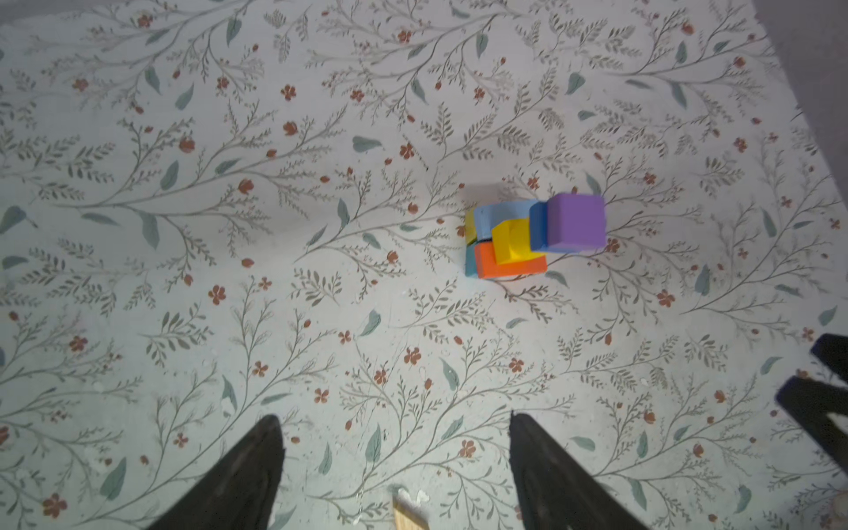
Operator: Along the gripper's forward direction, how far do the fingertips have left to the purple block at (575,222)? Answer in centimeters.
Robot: Roughly 10.7 cm.
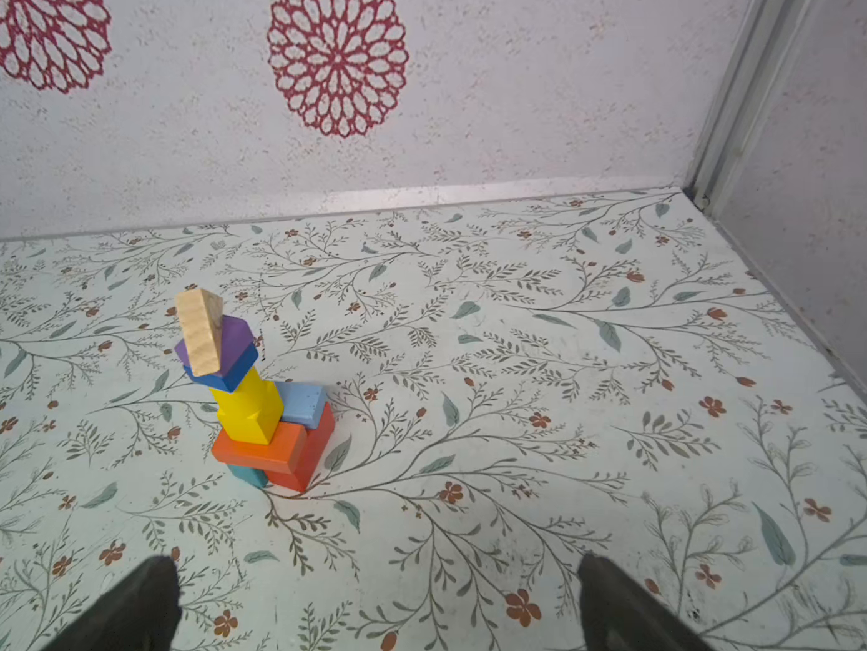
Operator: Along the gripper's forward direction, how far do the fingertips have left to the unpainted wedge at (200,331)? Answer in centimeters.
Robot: Roughly 13.2 cm.
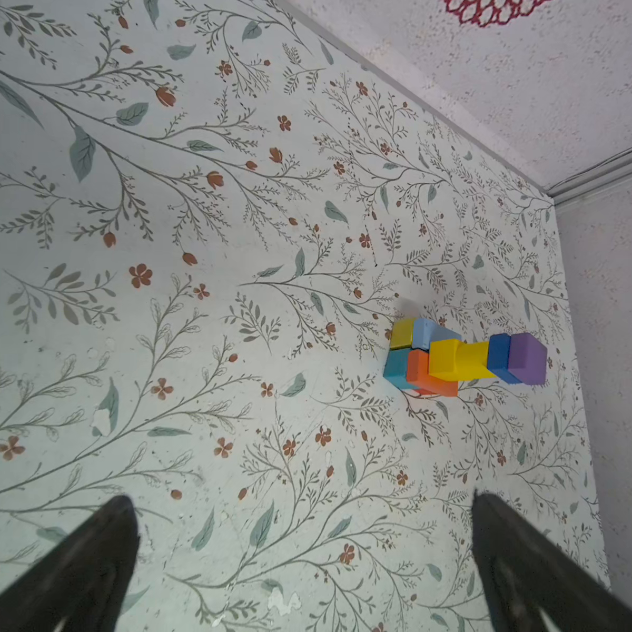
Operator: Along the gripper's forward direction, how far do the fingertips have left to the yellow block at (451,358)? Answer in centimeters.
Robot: Roughly 21.0 cm.
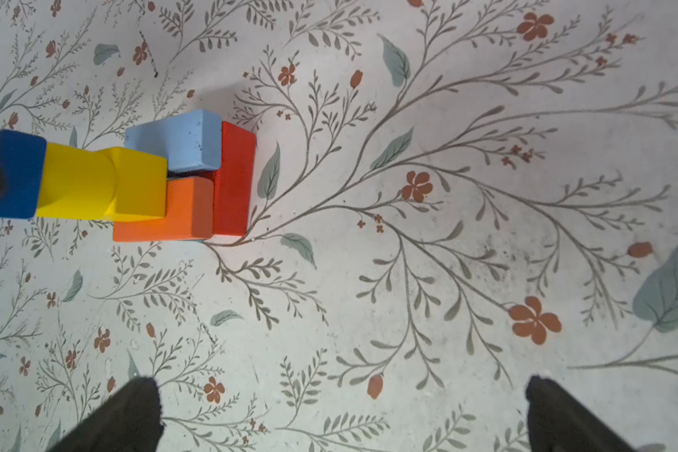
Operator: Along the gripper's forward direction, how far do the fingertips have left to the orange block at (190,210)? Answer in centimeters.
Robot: Roughly 10.7 cm.
